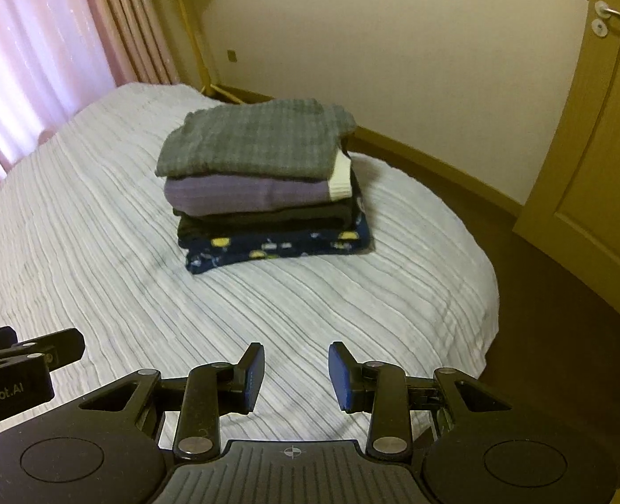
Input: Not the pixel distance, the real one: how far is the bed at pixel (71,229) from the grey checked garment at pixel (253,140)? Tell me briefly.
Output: Looks like 54.6cm.
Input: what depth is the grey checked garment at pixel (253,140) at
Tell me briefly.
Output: Estimated at 49.0cm.
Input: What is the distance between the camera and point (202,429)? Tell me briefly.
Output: About 5.9cm.
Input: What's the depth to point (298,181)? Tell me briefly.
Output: Close to 48.0cm.
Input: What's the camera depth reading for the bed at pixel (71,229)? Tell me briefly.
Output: Close to 65.9cm.
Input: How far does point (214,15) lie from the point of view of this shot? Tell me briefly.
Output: That's 155.1cm.
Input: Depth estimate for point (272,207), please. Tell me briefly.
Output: Roughly 49.7cm from the viewpoint.
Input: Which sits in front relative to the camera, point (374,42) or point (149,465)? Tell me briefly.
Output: Pretty sure it's point (149,465).
